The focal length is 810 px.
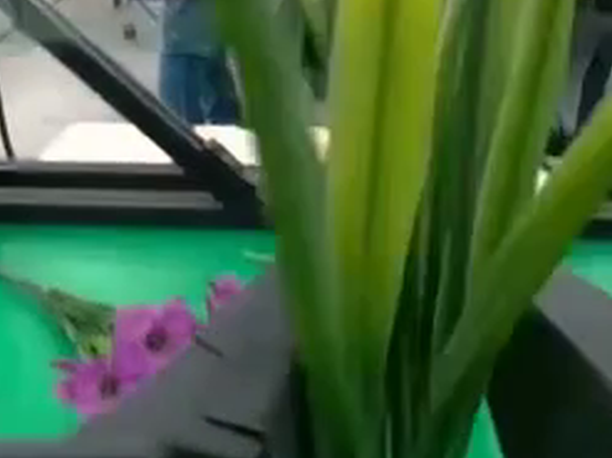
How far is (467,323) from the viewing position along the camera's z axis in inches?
3.37

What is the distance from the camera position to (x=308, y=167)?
7.5 cm

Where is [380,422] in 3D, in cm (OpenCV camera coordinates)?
(0.8, 2.1, 9.0)

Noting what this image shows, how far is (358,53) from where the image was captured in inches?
2.96

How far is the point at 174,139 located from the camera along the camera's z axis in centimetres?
59.6

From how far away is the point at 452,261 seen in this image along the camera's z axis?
8.9 centimetres

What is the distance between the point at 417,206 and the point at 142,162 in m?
0.594

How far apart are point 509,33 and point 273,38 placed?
30 mm

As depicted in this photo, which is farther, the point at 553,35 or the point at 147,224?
the point at 147,224

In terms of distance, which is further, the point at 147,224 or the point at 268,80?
the point at 147,224

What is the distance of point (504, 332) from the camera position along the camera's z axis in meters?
0.084

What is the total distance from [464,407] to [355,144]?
33 mm

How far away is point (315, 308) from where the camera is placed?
0.265 feet

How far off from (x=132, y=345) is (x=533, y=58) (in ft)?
0.984

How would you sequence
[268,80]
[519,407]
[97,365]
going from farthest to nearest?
[97,365] → [519,407] → [268,80]

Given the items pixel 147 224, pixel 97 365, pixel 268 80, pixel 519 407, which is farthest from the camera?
pixel 147 224

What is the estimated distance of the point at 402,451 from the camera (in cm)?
9.3

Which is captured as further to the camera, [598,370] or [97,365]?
[97,365]

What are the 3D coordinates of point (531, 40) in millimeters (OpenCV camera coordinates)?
(24, -20, 84)

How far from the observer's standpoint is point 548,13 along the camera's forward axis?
0.084 meters

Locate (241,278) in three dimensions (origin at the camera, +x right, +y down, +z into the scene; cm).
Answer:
(-4.2, 3.1, 53.2)

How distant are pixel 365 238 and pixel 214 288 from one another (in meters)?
0.433

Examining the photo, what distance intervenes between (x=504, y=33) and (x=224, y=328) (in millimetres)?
43
